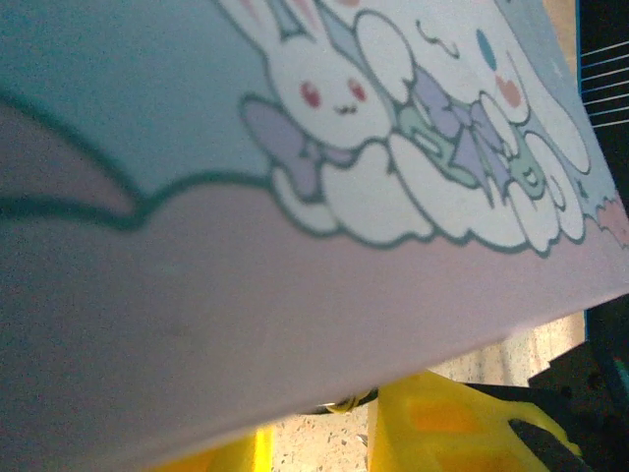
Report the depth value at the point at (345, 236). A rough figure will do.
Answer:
0.05 m.
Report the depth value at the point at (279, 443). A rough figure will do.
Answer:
0.16 m.
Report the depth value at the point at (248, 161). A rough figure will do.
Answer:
0.05 m.
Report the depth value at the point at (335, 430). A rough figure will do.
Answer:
0.18 m.
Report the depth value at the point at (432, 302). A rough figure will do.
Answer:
0.06 m.
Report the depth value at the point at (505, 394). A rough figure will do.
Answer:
0.14 m.
